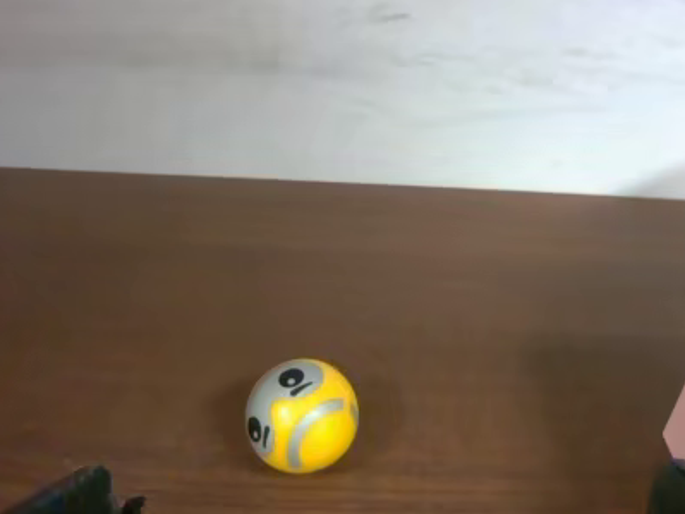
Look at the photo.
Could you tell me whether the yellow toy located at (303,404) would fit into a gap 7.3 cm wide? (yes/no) yes
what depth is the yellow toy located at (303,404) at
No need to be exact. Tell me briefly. The z-distance from the camera to the yellow toy located at (303,404) is 27 cm.
